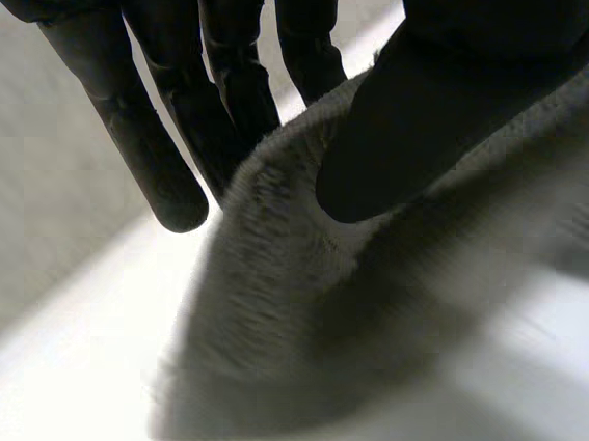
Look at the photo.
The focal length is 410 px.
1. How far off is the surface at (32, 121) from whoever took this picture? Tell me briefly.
Looks like 480 mm.
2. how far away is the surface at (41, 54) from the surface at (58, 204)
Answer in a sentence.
They're about 179 mm apart.
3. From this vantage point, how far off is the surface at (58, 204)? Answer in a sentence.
I'd estimate 505 mm.
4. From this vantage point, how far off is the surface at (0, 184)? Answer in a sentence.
The camera is 472 mm from the surface at (0, 184).
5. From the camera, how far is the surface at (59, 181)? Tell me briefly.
Close to 502 mm.
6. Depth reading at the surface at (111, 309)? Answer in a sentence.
That's 355 mm.
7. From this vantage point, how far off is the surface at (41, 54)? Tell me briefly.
475 mm.
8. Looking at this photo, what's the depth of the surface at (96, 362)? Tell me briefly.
289 mm.
